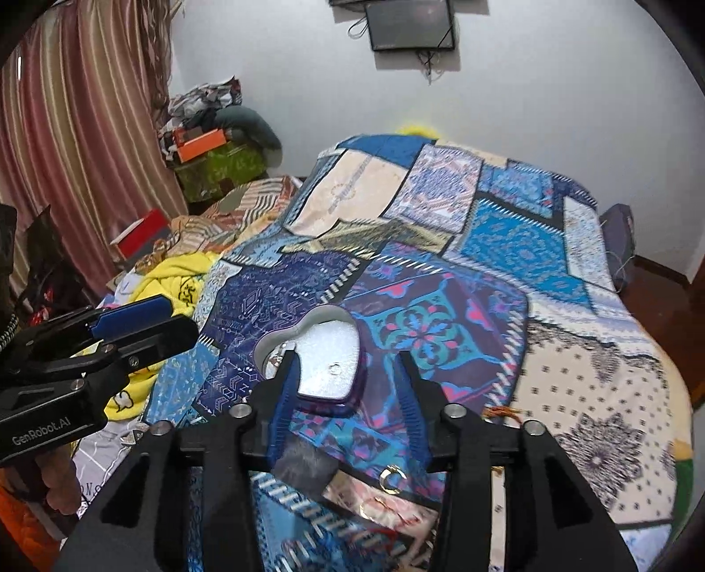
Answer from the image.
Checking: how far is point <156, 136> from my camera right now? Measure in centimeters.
124.8
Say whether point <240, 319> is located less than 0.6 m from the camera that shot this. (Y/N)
Y
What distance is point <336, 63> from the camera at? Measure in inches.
42.2
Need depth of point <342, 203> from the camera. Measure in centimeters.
56.3
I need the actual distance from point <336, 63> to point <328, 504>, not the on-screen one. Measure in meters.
1.606
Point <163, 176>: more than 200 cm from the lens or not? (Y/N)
N
